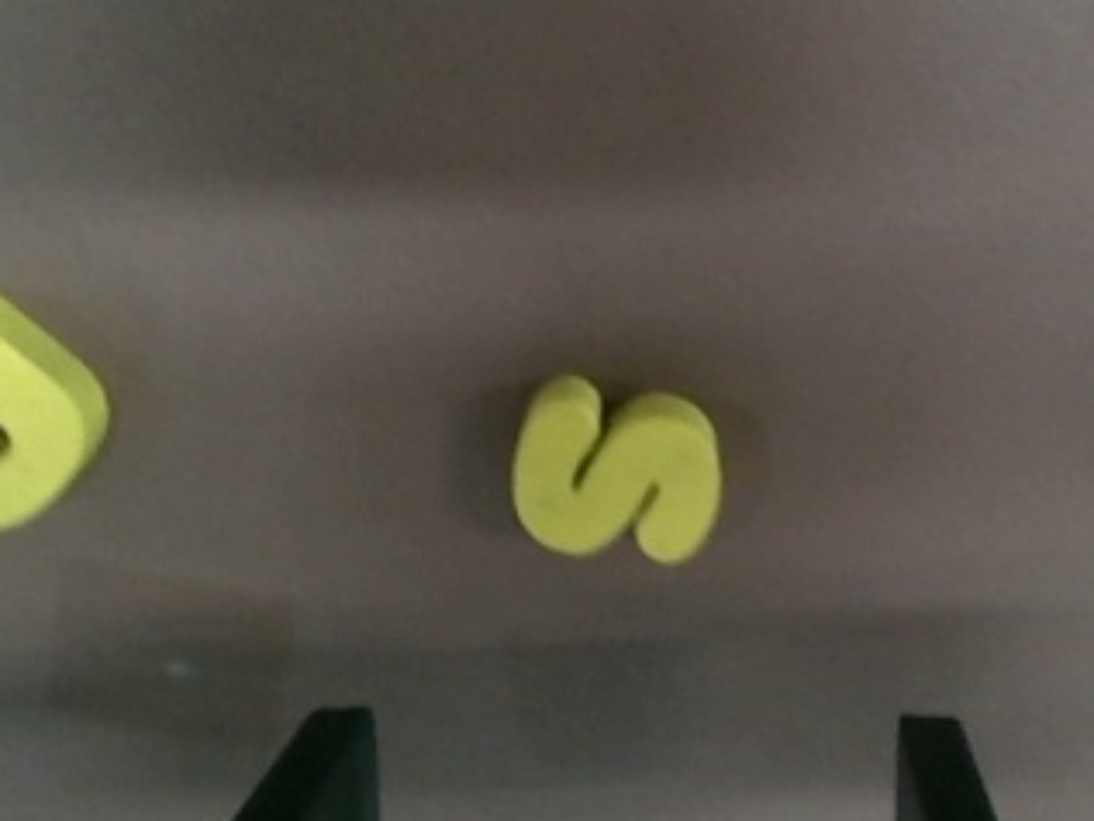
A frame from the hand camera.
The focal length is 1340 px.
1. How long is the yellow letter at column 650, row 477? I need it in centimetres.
Around 2.5 centimeters.
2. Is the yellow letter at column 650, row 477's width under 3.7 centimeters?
Yes.
